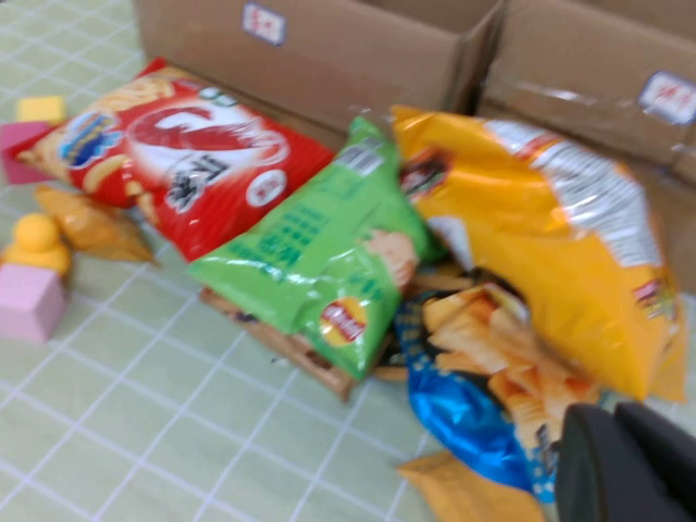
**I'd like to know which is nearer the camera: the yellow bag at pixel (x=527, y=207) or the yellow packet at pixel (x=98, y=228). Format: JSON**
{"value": "yellow bag"}

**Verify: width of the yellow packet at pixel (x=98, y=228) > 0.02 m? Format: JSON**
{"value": true}

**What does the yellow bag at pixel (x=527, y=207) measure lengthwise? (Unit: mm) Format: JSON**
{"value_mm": 199}

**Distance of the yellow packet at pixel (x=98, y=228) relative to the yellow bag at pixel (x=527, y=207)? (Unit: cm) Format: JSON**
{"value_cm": 28.3}

